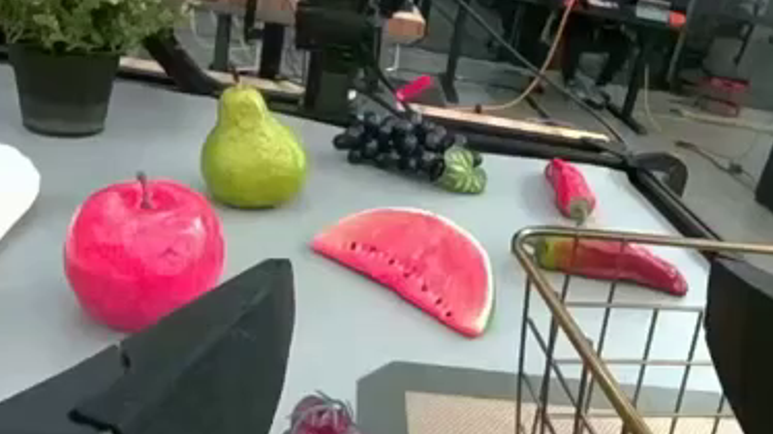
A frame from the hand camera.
- To reach the watermelon slice, does the red chilli pepper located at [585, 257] need to go left or right, judging by the image?
A. right B. left
- B. left
- Select the object closer to the gripper's fingertips: the green pear or the red apple.
A. the green pear B. the red apple
- B. the red apple
- To head to the green pear, should the red chilli pepper move down or up in the image?
A. down B. up
- B. up
- To get to the red apple, which way along the depth axis does the red chilli pepper move, closer to the camera or farther from it?
A. closer B. farther
- A. closer
